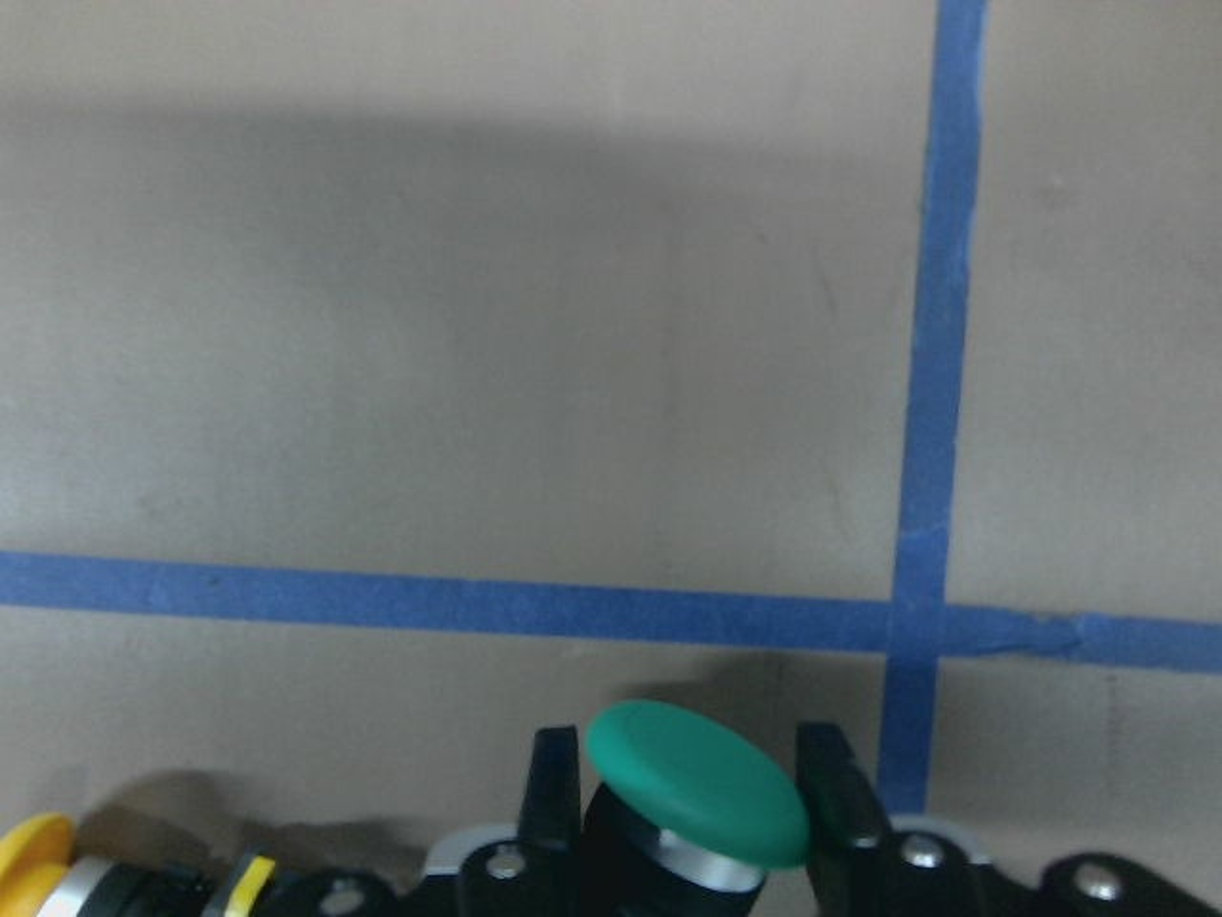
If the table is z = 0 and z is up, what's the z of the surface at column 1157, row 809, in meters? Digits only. 0.000
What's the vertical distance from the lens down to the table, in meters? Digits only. 0.167
